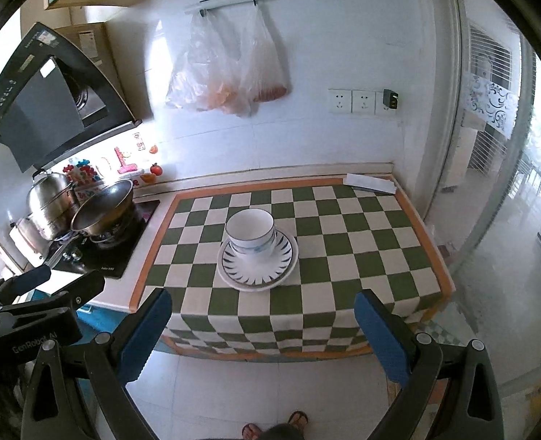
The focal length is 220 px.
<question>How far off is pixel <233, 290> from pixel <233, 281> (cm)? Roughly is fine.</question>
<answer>Straight line: 4cm.</answer>
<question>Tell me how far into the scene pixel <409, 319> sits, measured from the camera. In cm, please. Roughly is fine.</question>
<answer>Looks like 50cm.</answer>
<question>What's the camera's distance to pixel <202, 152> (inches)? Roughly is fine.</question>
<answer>That's 32in.</answer>
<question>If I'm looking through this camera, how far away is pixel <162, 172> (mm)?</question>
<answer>Approximately 871mm.</answer>
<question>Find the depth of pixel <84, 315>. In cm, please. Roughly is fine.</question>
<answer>Roughly 72cm from the viewpoint.</answer>
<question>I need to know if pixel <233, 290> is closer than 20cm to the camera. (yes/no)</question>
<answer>no</answer>
